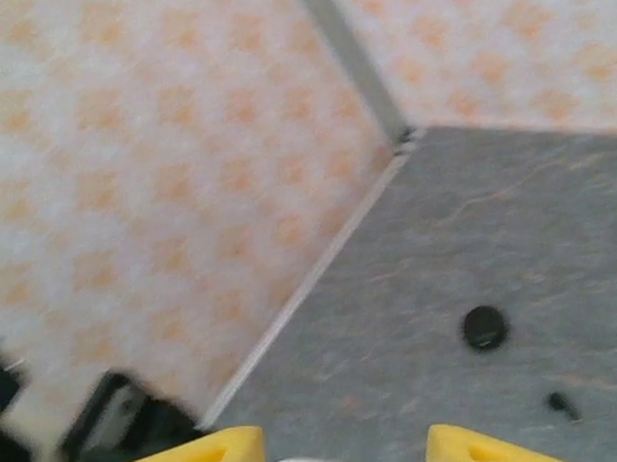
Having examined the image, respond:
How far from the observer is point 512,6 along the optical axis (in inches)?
24.51

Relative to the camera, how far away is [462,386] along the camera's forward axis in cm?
55.5

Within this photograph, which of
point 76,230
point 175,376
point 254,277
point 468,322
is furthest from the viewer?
point 254,277

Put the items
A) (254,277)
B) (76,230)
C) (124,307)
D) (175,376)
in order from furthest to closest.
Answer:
(254,277) → (175,376) → (124,307) → (76,230)

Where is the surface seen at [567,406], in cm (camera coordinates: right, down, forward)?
(22.9, 15.5, 47.7)

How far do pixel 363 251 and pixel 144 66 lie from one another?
0.365 m

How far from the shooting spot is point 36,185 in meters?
0.637

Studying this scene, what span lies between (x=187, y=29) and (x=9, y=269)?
350 millimetres

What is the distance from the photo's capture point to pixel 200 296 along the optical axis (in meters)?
0.785

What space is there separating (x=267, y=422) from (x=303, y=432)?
0.059 metres

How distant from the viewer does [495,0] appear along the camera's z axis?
2.072ft

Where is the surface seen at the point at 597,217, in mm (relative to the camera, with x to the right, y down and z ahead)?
(315, -15, 591)

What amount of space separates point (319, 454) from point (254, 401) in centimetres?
13.6

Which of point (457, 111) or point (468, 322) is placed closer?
point (468, 322)

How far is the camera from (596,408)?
467mm

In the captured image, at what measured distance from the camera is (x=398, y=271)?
71.1 cm

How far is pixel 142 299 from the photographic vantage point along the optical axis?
0.736 m

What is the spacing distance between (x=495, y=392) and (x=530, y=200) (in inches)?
9.85

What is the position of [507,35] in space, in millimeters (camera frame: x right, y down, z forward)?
(238, -234, 659)

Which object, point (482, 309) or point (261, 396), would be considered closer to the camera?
point (482, 309)

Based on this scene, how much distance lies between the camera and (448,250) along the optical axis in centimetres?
68.7

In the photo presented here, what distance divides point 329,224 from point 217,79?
0.289m
